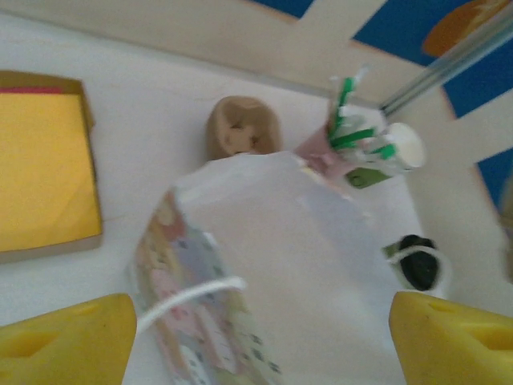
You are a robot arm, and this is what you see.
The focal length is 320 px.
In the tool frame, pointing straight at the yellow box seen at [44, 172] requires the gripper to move down.
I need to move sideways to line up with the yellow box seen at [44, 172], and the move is 10.1 inches to the left.
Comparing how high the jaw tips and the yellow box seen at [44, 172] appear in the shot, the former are lower.
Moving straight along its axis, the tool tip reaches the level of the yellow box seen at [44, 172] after 10.8 inches.
